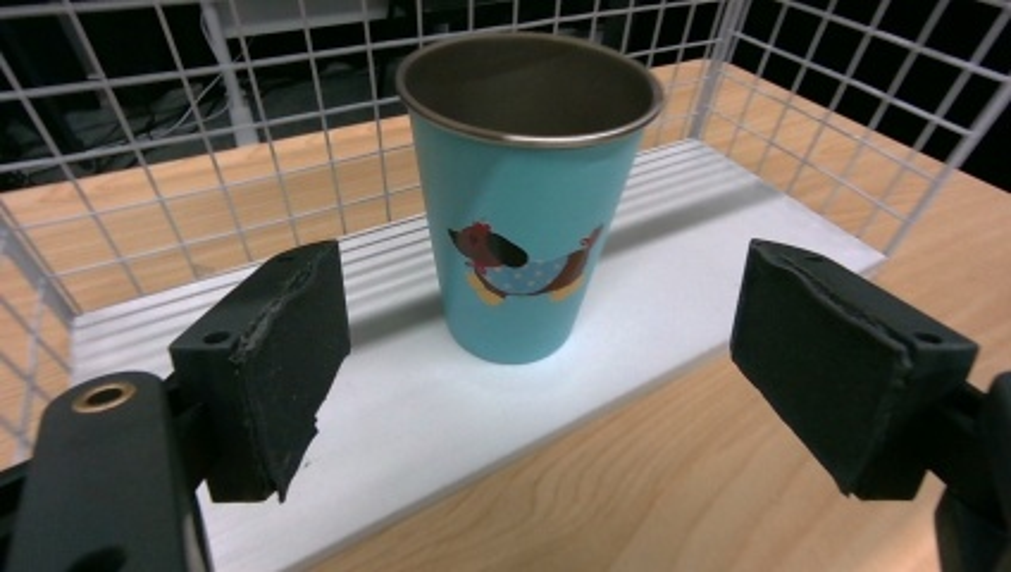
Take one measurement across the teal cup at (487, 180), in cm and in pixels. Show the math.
Actual size ≈ 7.0 cm
Edges: (415, 152), (605, 227)
Size in the image = √((605 - 415)² + (227 - 152)²) = 204 px
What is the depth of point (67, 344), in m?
0.24
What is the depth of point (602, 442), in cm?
22.1
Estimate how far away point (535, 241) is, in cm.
17.2
